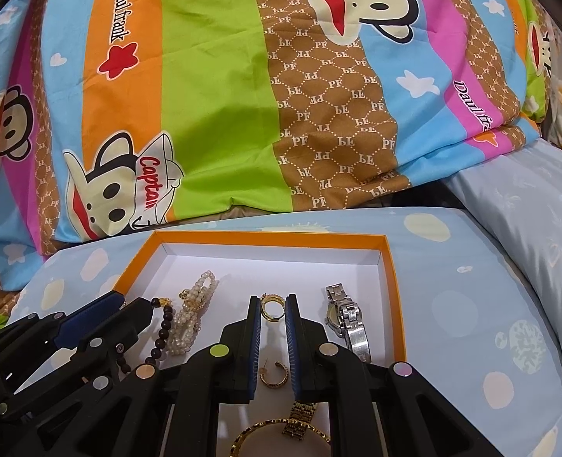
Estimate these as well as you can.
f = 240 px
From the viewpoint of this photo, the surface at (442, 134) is 0.249 meters away.
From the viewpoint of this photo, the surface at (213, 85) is 0.254 meters away.
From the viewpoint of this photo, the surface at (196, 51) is 0.251 meters away.
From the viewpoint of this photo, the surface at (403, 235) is 0.210 meters away.
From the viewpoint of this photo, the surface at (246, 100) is 0.261 meters away.
